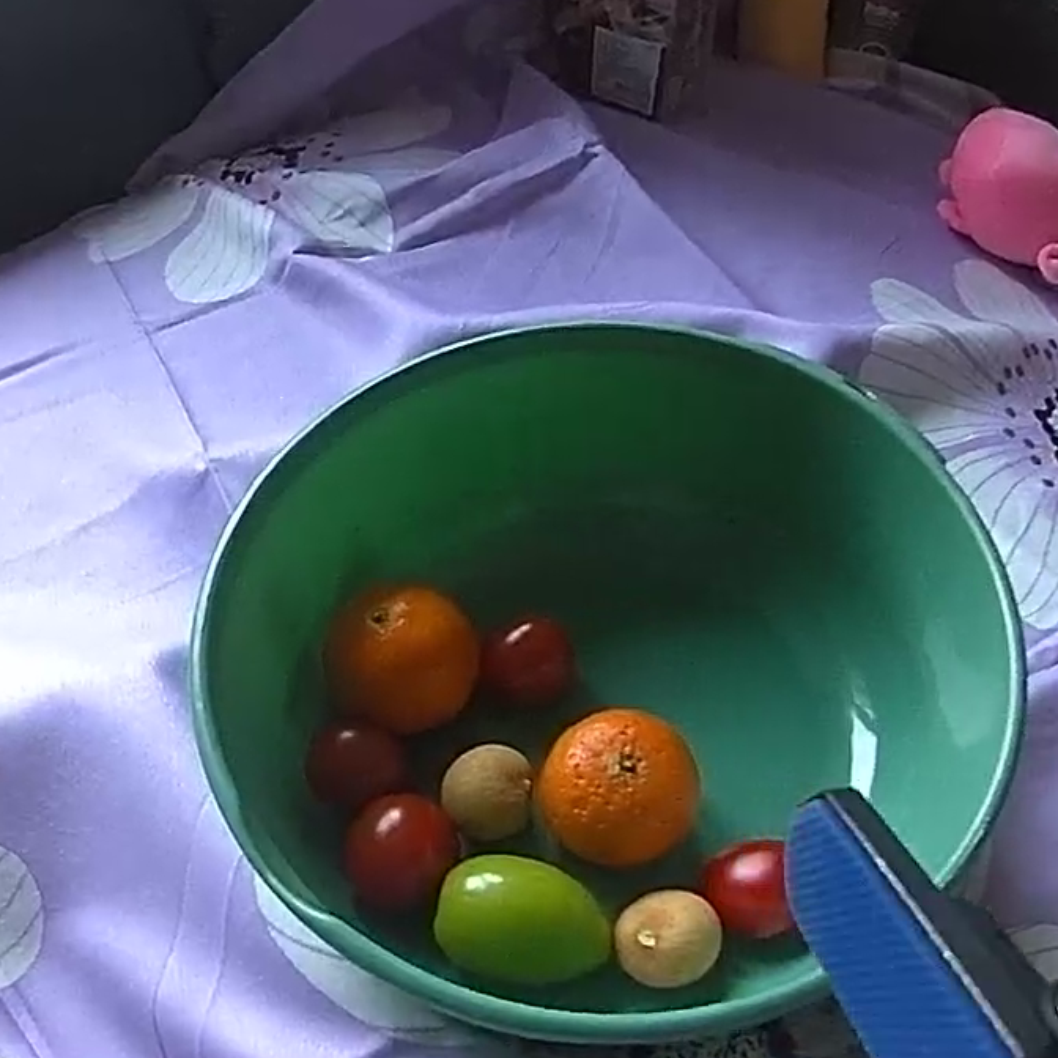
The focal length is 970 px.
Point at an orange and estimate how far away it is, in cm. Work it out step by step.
Pixel: (616, 784)
Edges: (548, 824), (690, 753)
Size in the image = √((690 - 548)² + (824 - 753)²) = 159 px
Physical size ≈ 4.1 cm
Depth = focal length · physical size / size in the image = 970 · 4.1 / 159 = 25.0 cm
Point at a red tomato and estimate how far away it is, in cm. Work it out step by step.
Pixel: (397, 847)
Edges: (362, 906), (430, 801)
Size in the image = √((430 - 362)² + (906 - 801)²) = 125 px
Physical size ≈ 3.3 cm
Depth = focal length · physical size / size in the image = 970 · 3.3 / 125 = 25.6 cm
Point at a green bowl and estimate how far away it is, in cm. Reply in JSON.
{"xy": [756, 556], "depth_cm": 29.5}
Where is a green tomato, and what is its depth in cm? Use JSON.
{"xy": [512, 920], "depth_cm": 22.1}
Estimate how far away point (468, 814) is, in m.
0.252
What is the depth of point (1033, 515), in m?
0.328
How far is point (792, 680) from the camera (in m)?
0.279
